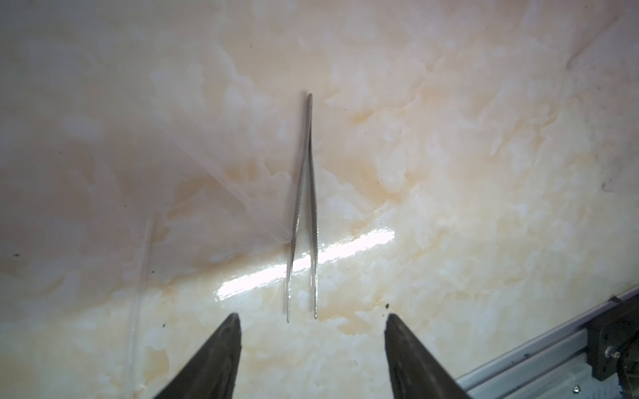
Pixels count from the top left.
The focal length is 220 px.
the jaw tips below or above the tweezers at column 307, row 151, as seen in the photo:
Below.
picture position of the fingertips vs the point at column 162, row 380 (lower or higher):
Higher.
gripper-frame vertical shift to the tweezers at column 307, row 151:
Up: 1.9 inches.
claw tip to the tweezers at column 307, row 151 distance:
3.8 inches.
